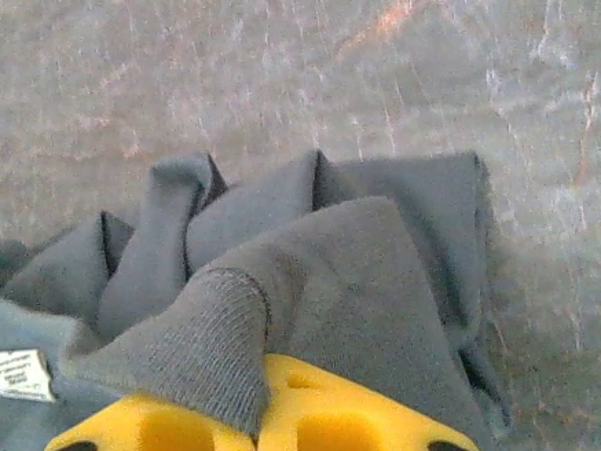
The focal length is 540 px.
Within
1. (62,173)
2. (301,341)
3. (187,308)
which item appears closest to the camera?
(187,308)

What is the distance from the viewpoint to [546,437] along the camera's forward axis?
19.2 centimetres

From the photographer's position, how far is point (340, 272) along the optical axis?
0.391 ft

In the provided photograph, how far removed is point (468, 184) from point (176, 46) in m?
0.178

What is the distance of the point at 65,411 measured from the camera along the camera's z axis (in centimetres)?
16.2

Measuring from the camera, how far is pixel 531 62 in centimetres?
20.3

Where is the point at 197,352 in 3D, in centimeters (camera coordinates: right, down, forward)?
(-1.4, 1.7, 7.4)

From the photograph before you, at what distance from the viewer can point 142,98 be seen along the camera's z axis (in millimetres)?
297

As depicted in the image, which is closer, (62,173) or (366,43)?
(366,43)

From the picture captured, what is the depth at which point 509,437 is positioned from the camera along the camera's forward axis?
0.196m

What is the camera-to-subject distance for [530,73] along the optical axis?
203mm

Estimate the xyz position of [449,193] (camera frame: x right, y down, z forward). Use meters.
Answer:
(0.055, -0.012, 0.204)

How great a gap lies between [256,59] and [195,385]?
217 millimetres

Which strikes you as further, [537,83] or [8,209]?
[8,209]

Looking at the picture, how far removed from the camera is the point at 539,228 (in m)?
0.197

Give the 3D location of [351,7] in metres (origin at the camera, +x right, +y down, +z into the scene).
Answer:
(0.023, -0.100, 0.240)

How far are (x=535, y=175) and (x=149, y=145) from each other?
7.61 inches

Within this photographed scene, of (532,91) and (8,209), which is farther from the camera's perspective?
(8,209)

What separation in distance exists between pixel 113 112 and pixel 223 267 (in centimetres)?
25.0

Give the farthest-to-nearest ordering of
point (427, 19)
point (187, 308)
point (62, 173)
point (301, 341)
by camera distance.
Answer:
point (62, 173) > point (427, 19) > point (301, 341) > point (187, 308)

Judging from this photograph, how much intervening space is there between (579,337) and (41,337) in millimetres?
174

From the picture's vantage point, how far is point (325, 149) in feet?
0.787

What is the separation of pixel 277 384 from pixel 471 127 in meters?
0.160
